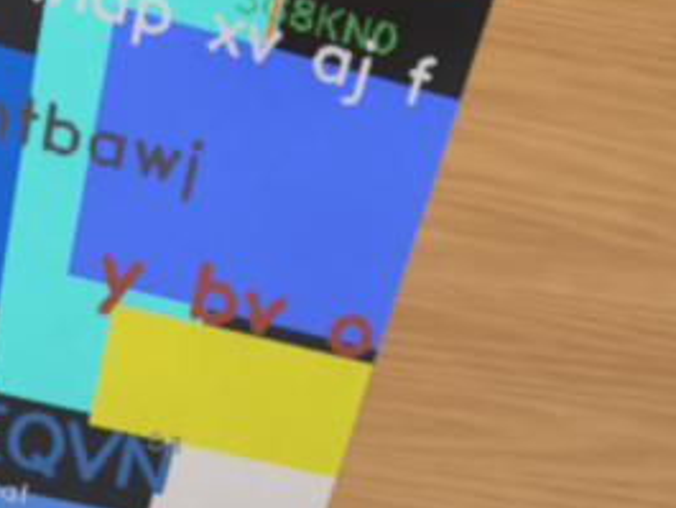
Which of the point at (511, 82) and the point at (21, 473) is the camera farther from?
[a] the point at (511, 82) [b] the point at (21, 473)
b
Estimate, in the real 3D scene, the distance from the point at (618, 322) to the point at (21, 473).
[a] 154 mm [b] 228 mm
a
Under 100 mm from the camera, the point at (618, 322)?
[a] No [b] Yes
a
